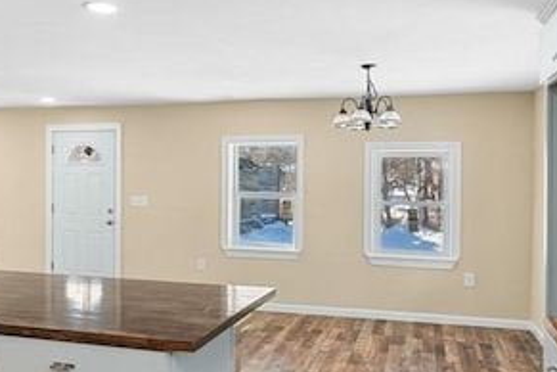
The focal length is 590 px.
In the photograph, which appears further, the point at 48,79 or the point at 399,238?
the point at 399,238

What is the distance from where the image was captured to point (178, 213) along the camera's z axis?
6.68 m

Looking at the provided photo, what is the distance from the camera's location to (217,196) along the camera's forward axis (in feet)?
21.5

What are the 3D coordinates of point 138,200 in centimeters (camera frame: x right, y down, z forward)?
(-165, 18, 680)

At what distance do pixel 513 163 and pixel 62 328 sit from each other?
4.93 metres

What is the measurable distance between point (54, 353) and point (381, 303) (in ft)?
15.0

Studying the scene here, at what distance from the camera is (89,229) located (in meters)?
6.97

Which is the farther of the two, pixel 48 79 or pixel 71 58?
pixel 48 79

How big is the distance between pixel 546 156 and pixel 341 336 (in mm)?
2997

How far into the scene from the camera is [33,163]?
716 centimetres

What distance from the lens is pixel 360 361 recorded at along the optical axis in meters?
4.63

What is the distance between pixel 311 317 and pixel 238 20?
12.1 feet

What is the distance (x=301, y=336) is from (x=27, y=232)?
12.7ft

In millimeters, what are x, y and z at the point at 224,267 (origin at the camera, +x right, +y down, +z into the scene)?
(-612, 918, 6502)

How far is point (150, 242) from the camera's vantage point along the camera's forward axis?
675 centimetres

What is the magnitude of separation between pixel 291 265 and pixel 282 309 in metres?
0.49

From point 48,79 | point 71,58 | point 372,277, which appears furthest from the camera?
point 372,277

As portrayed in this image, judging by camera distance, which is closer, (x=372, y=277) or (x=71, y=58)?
(x=71, y=58)

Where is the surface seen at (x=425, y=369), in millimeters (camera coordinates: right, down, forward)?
(1107, 1392, 4451)

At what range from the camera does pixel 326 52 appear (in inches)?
162

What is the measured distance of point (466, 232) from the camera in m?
5.89

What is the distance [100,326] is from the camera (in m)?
1.90

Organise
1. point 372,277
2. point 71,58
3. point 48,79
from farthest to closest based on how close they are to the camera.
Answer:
1. point 372,277
2. point 48,79
3. point 71,58
